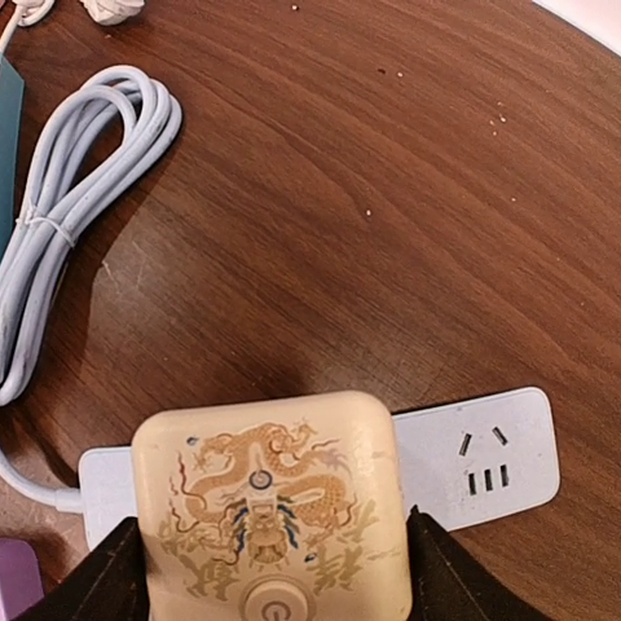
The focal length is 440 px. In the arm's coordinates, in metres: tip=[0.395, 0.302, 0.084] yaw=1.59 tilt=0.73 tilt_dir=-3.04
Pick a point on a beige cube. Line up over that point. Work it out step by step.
Beige cube: pixel (269, 498)
Where the gripper would land: (276, 542)
Offset right in the image ≈ 0.000 m
Offset up in the image ≈ 0.013 m
Image right, in the arm's axes = (cos(yaw), sin(yaw)) = (cos(1.59), sin(1.59)) = (-0.019, 1.000)
Image up, in the arm's axes = (-sin(yaw), cos(yaw)) = (-1.000, -0.019)
Move = offset right × image right + offset up × image up = 0.000 × (-0.019, 1.000) + 0.013 × (-1.000, -0.019) = (-0.013, 0.000) m
Target = tip + move = (0.395, 0.302) + (-0.013, 0.000) = (0.382, 0.302) m
Distance to move = √((-0.013)² + 0.000²) = 0.013 m
Already lined up (within 0.02 m)? 0.013 < 0.02, so yes
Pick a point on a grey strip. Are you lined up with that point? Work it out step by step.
Grey strip: pixel (483, 461)
Where the gripper would land: (276, 542)
Offset right in the image ≈ 0.068 m
Offset up in the image ≈ 0.014 m
Image right, in the arm's axes = (cos(yaw), sin(yaw)) = (cos(1.59), sin(1.59)) = (-0.019, 1.000)
Image up, in the arm's axes = (-sin(yaw), cos(yaw)) = (-1.000, -0.019)
Move = offset right × image right + offset up × image up = 0.068 × (-0.019, 1.000) + 0.014 × (-1.000, -0.019) = (-0.015, 0.068) m
Target = tip + move = (0.395, 0.302) + (-0.015, 0.068) = (0.380, 0.370) m
Distance to move = √((-0.015)² + 0.068²) = 0.070 m
Lined up (within 0.02 m)? 0.070 ≥ 0.02, so no
